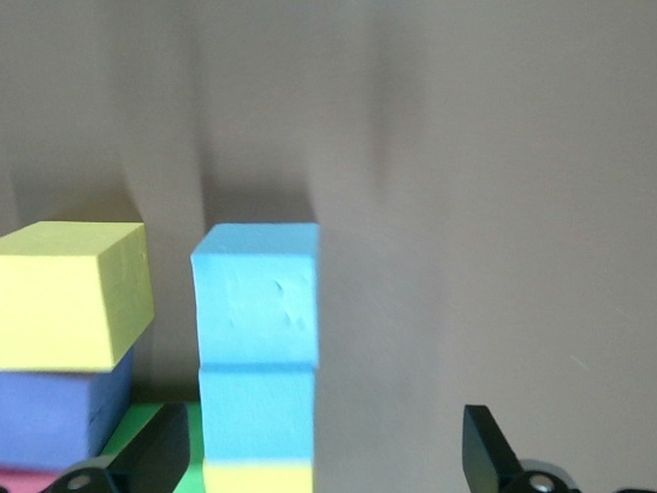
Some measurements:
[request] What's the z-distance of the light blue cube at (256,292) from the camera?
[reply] The light blue cube at (256,292) sits about 21.6 cm away.
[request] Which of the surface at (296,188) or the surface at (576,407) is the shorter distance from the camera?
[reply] It's the surface at (296,188).
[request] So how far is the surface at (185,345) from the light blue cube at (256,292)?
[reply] My estimate is 10.9 cm.
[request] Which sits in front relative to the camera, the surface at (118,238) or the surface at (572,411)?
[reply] The surface at (118,238) is closest.
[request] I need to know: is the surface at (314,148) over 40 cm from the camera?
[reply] nope
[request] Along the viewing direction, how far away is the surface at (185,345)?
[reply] The depth is 29.9 cm.
